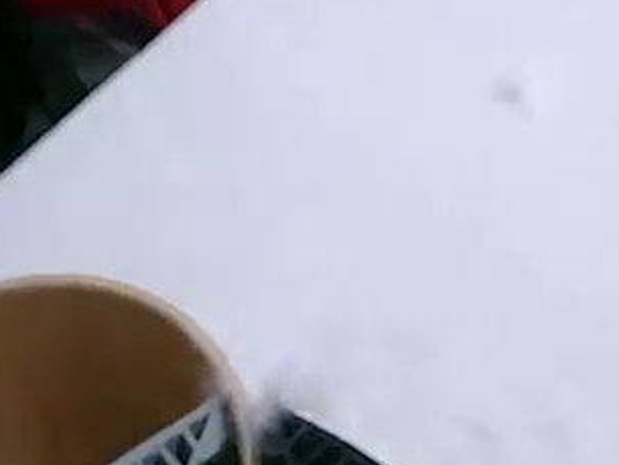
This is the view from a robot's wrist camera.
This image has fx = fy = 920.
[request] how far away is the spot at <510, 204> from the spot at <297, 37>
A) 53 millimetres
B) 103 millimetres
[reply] B
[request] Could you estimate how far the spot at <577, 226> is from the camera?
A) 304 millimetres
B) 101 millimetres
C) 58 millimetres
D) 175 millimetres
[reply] A
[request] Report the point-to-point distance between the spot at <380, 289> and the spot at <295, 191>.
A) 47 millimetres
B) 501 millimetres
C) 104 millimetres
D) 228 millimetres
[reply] A
